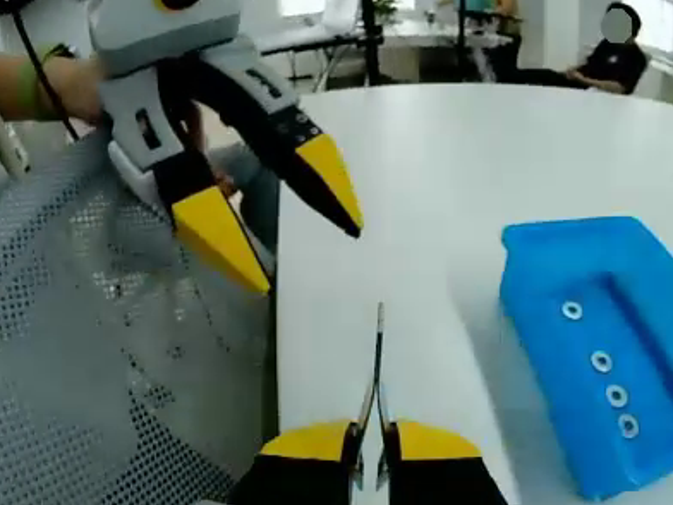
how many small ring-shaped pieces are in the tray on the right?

There are four ring-shaped pieces in it.

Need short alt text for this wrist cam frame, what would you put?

Gripper jaws over a white table

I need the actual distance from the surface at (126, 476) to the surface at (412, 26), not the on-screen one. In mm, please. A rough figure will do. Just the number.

2979

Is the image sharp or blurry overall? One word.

Blurry

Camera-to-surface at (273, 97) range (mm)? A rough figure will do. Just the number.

164

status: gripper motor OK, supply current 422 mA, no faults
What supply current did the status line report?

422 mA

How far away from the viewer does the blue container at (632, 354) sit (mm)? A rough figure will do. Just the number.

170

